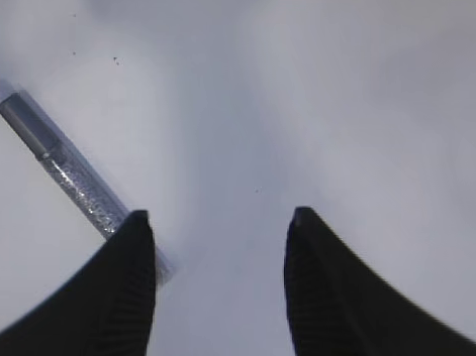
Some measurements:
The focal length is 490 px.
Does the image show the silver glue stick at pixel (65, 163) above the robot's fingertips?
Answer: yes
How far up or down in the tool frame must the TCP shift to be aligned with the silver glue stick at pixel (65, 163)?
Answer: down 46 millimetres
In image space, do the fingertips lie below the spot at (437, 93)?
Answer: yes
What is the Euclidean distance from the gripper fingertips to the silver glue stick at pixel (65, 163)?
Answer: about 142 millimetres
